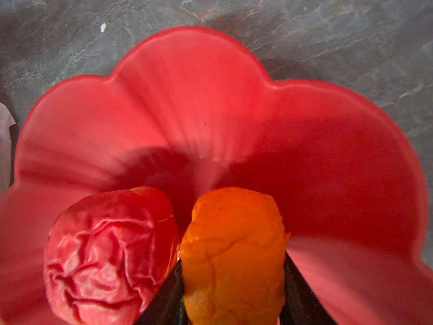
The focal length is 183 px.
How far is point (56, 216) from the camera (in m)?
0.130
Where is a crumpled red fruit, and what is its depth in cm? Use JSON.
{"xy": [108, 253], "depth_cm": 8.6}
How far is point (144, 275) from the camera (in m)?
0.092
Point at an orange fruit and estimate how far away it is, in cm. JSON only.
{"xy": [233, 239], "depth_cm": 7.1}
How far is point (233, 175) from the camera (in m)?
0.132
